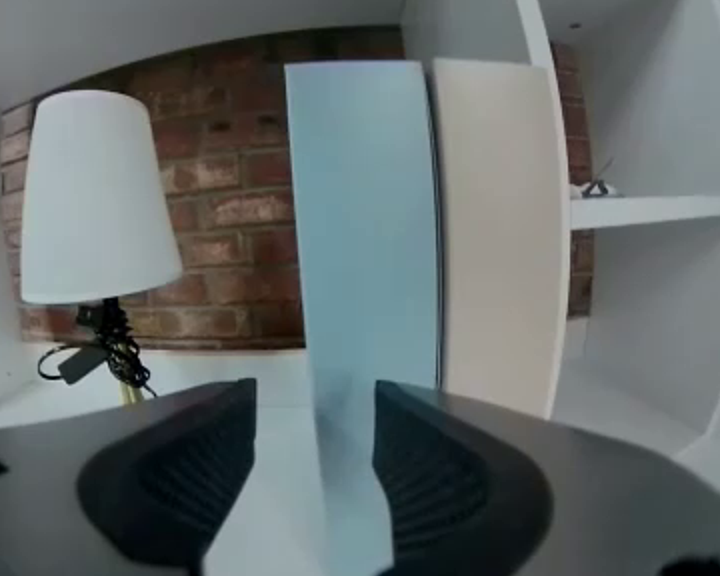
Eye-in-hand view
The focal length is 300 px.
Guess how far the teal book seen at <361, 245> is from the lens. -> 11.8 centimetres
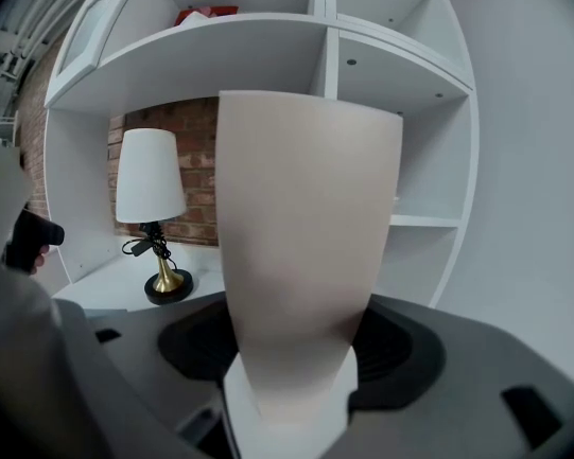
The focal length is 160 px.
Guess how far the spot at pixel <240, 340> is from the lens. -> 6.9 centimetres
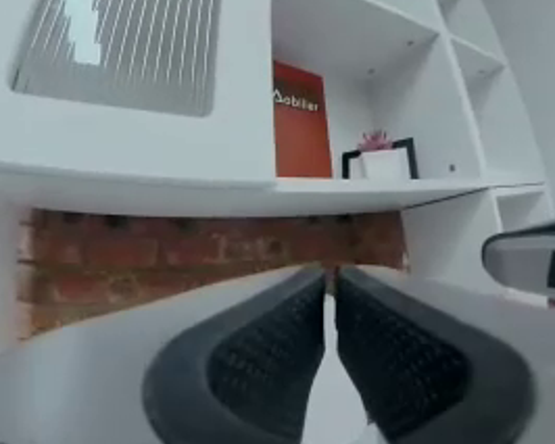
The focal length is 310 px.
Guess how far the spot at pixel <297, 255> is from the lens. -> 66.1 centimetres
